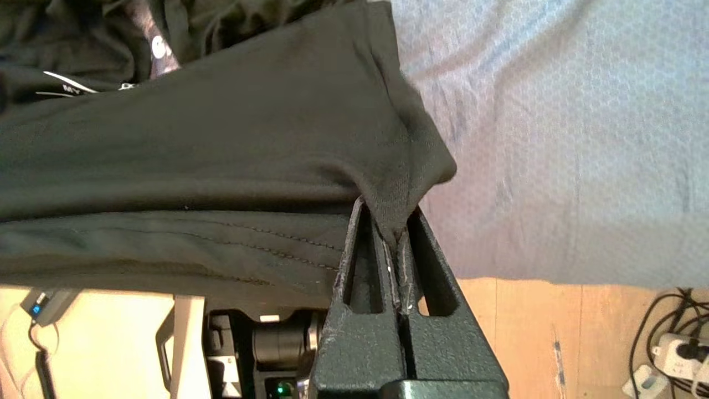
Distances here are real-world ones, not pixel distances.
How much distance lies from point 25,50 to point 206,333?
0.584 meters

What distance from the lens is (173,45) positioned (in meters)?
0.318

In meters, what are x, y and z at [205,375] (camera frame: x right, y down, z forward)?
(-0.318, 0.369, 0.746)

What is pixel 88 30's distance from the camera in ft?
1.115

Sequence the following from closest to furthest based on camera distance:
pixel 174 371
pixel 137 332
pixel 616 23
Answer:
pixel 616 23, pixel 174 371, pixel 137 332

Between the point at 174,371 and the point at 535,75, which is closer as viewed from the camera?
the point at 535,75

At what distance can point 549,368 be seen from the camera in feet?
2.959

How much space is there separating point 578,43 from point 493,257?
7.76 inches

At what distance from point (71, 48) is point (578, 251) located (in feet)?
1.712

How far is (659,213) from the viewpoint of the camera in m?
0.296

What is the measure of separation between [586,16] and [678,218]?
18.3cm

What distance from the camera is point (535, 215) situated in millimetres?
317

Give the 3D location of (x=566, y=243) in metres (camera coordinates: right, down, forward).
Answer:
(0.190, 0.039, 0.321)

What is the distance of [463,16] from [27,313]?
143.6cm

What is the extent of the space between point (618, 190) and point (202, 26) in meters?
0.389

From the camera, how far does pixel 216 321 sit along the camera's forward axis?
0.762 meters

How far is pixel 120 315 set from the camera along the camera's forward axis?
1057 millimetres

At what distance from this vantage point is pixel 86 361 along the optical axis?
1.126 m

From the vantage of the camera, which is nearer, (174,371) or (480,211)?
(480,211)

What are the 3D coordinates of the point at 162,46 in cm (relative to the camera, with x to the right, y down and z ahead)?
(-18.4, -14.5, 33.5)

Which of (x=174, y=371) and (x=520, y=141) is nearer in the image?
(x=520, y=141)

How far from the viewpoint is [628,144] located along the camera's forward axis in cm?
29.1

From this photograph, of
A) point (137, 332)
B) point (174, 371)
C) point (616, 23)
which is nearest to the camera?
point (616, 23)
